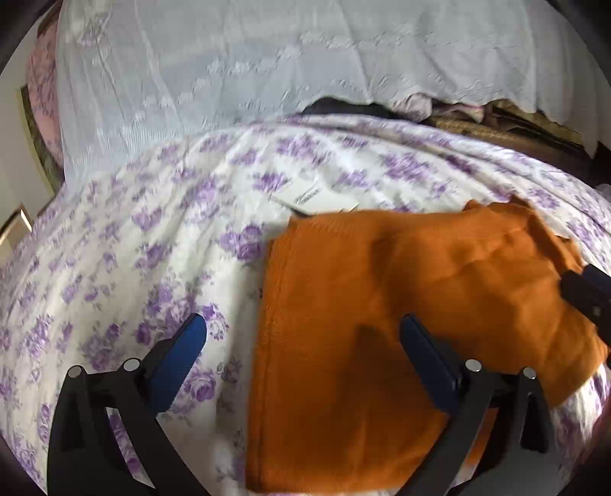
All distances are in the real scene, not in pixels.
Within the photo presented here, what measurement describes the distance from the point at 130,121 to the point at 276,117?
430 millimetres

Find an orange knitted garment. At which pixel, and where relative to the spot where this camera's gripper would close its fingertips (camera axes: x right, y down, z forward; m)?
[401, 305], offset (0.058, -0.003, -0.005)

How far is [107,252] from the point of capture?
19.2 cm

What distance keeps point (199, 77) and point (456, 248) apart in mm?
611

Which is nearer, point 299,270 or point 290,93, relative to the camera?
point 299,270

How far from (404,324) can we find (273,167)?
9.73 inches

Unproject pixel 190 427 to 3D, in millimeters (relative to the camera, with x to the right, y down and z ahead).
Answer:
(-59, 93, 88)

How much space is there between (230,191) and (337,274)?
16.1cm

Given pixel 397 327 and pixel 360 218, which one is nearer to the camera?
pixel 397 327

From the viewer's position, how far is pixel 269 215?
221 millimetres

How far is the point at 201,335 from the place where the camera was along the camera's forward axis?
0.104m

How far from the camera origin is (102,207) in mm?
330

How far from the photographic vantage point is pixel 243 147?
326mm

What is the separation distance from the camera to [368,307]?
12.9cm

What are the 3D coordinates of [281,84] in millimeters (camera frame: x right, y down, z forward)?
(-45, -377, 433)

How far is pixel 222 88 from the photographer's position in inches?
17.29

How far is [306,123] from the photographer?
37.5 cm

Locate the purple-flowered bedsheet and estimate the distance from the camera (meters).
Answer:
[133,267], 0.185 meters

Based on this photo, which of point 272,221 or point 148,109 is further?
point 148,109
